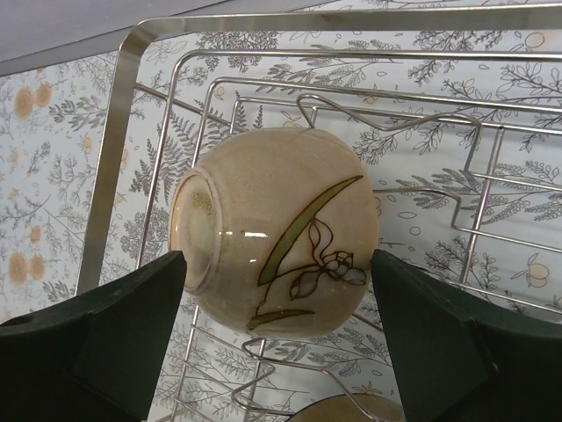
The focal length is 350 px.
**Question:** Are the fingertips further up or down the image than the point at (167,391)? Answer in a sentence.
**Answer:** In the image, the fingertips appear further up.

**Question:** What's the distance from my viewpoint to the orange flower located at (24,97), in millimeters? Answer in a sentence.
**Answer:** It's about 420 mm away.

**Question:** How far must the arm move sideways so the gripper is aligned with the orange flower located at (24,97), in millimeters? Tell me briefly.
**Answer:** Estimate: 317 mm to the left.

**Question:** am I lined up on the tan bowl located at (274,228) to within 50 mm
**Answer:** Yes.

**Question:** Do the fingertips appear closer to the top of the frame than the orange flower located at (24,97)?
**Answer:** No.

